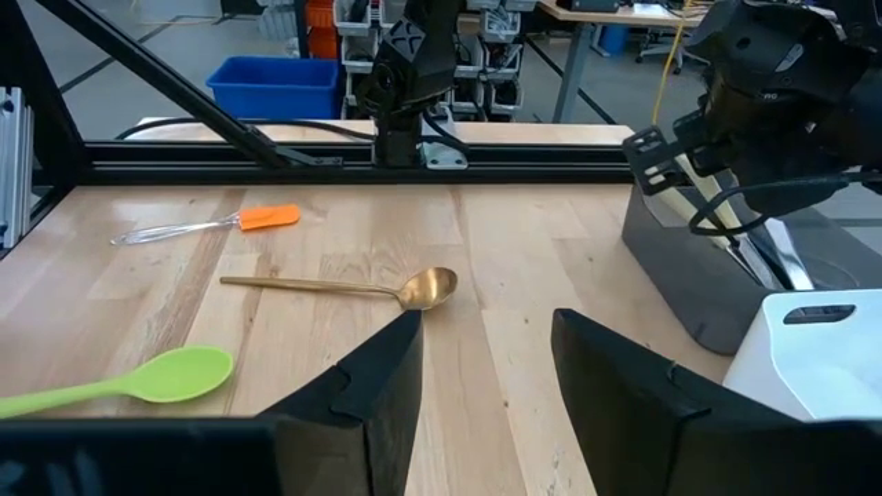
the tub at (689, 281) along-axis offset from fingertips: 24 centimetres
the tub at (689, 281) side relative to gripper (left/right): right
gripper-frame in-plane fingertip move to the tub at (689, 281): right 19 centimetres; down 10 centimetres
